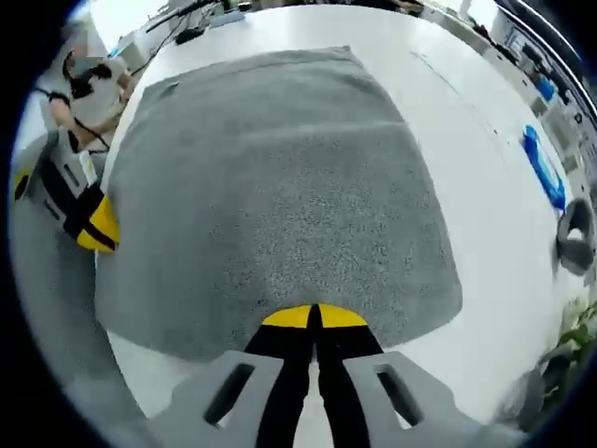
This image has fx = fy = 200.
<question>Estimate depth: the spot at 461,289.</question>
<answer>122 mm</answer>
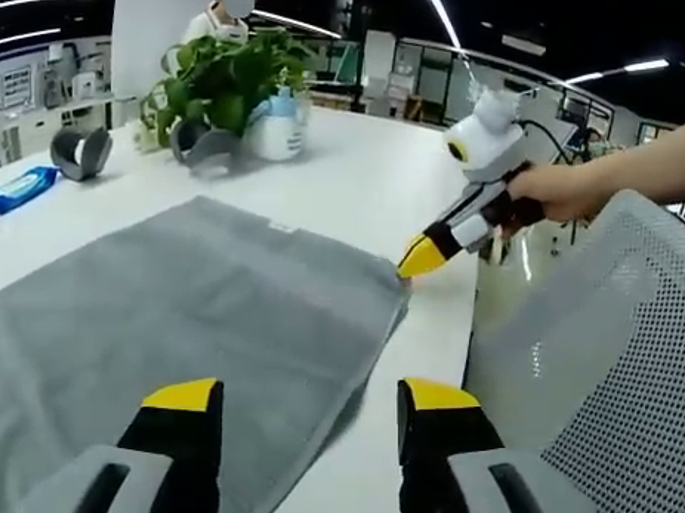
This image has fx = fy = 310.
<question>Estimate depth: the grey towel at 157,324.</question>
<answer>222 mm</answer>
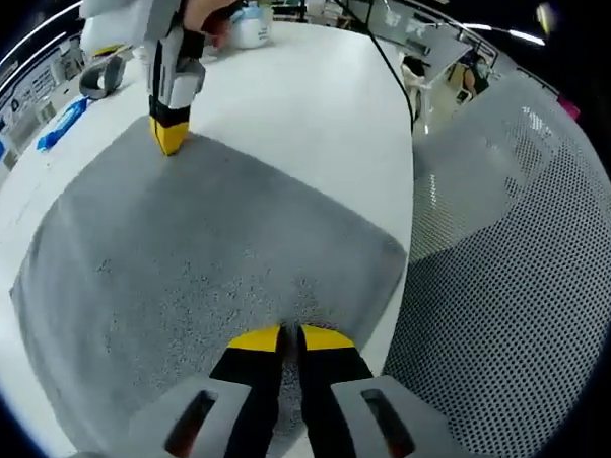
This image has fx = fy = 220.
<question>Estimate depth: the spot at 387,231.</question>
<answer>168 mm</answer>
